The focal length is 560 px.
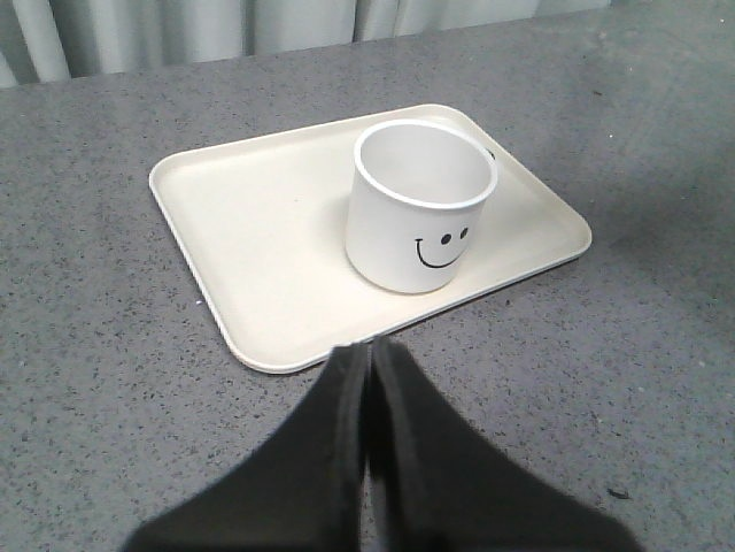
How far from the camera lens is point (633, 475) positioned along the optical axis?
32.3cm

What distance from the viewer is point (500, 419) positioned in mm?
336

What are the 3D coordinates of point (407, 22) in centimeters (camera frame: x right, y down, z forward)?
(4.7, -27.8, 69.1)

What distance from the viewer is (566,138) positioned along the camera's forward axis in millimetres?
576

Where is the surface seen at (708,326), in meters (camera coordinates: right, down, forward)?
(0.249, 0.055, 0.416)

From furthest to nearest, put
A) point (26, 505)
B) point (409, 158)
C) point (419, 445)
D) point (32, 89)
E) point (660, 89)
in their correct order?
point (660, 89)
point (32, 89)
point (409, 158)
point (26, 505)
point (419, 445)

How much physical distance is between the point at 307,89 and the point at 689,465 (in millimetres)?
450

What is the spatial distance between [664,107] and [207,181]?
1.719 ft

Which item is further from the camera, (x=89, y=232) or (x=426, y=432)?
(x=89, y=232)

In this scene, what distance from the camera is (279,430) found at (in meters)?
0.083

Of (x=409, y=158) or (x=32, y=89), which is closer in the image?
(x=409, y=158)

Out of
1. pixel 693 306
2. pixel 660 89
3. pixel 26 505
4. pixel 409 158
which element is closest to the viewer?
pixel 26 505

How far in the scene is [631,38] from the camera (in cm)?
78.6

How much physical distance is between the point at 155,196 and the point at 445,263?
212 mm

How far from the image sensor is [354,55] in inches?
25.00

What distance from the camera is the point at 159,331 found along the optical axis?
34.4 centimetres

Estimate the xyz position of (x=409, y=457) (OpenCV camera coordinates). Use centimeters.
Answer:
(0.5, 2.8, 7.6)

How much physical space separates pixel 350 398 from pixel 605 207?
465 millimetres

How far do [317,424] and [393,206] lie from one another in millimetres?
254

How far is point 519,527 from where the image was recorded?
5.9 centimetres

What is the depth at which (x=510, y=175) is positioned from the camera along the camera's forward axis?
0.511 meters

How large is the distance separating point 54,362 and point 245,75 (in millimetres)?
351

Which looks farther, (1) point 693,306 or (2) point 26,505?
(1) point 693,306
